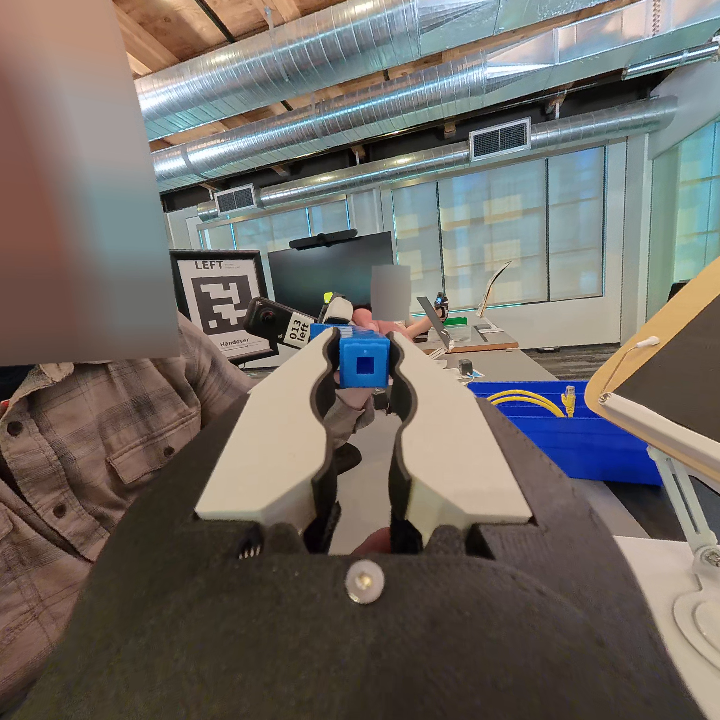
How far does point [551, 214] lie from the point of view of this shot? [meters]
In this image, the depth of point [551, 214] is roughly 4.58 m.
Find the depth of point [298, 635]. [meters]
Point [298, 635] has a depth from the camera of 0.04 m.
For point [467, 106] and point [593, 267], which is farther from the camera?
Between point [467, 106] and point [593, 267], the object deeper in the scene is point [593, 267].
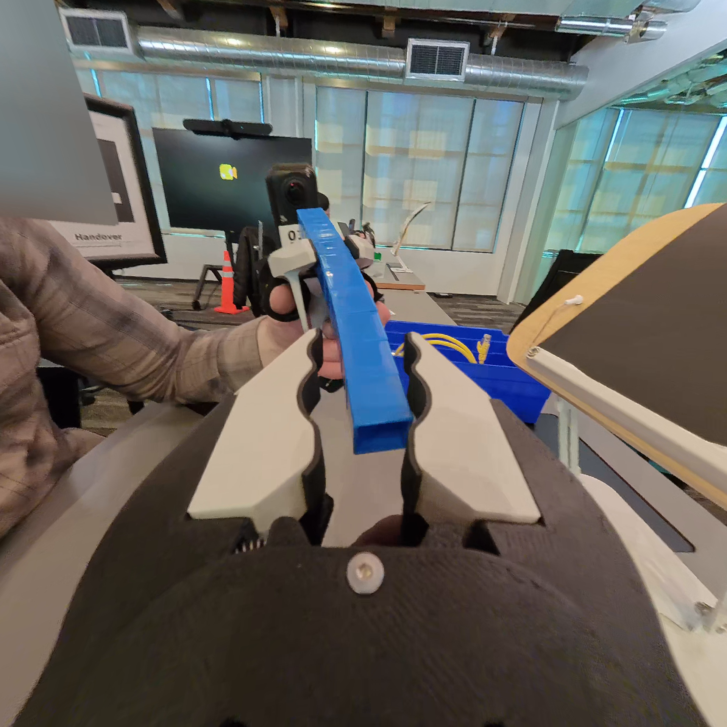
How far does point [632, 109] lie from the point of view of this shot? [meters]
In this image, the depth of point [632, 109] is roughly 4.11 m.
Find the depth of point [486, 62]. [meters]
Point [486, 62] has a depth from the camera of 3.51 m.
For point [322, 35] and point [134, 269], which is farther from the camera?
Between point [322, 35] and point [134, 269], the object deeper in the scene is point [134, 269].
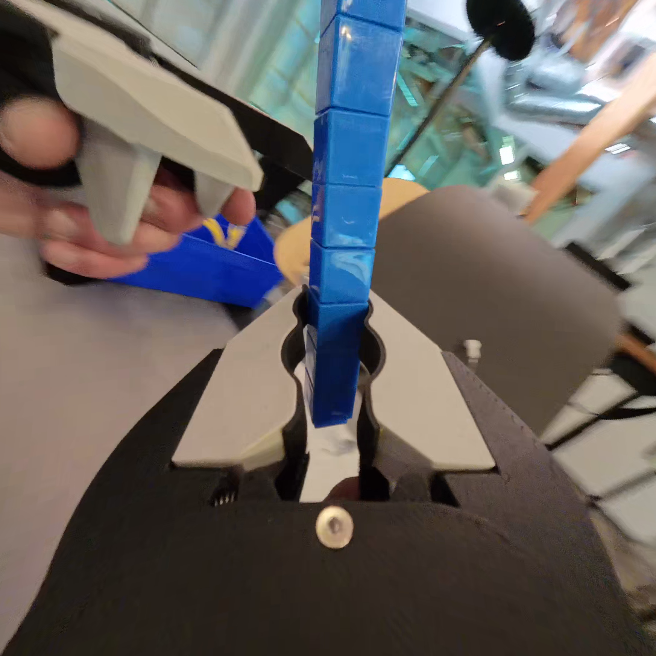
How far does point [554, 28] lie from the point of view of this shot? [meters]
In this image, the depth of point [554, 28] is roughly 2.82 m.
Find the depth of point [637, 651]. [meters]
Point [637, 651] has a depth from the camera of 0.04 m.
For point [226, 627] and point [429, 87], which is farther from the camera?
Between point [226, 627] and point [429, 87], the object deeper in the scene is point [429, 87].
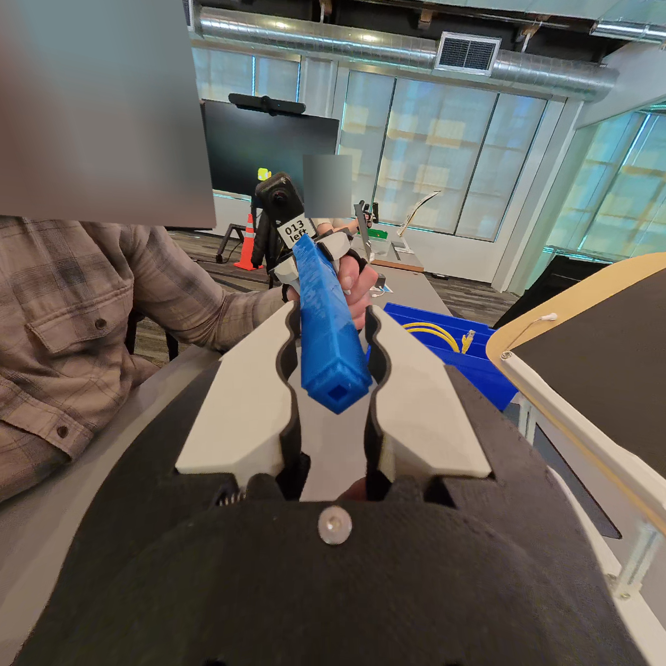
How far does point [103, 347] lie from the point of view of this shot? [meters]
In this image, the depth of point [103, 347] is roughly 0.36 m.
Find the depth of point [107, 444]. [meters]
Point [107, 444] has a depth from the camera of 0.35 m.
For point [220, 16] and point [353, 146], which is farther from the camera?
Between point [220, 16] and point [353, 146], the object deeper in the scene is point [353, 146].
